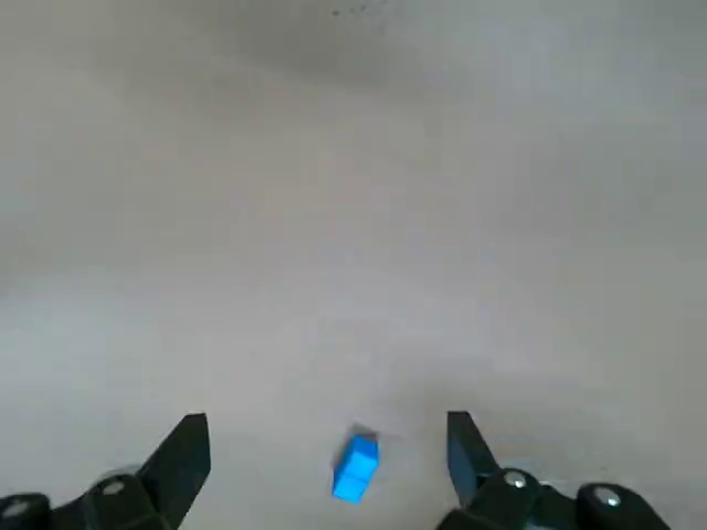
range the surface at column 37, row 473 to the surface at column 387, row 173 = 13 inches
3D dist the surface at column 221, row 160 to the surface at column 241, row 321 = 4 inches
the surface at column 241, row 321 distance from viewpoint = 11 inches
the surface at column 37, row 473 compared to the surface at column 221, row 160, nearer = The surface at column 221, row 160
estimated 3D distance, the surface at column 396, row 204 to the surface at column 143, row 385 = 9 inches
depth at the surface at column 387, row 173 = 11 inches
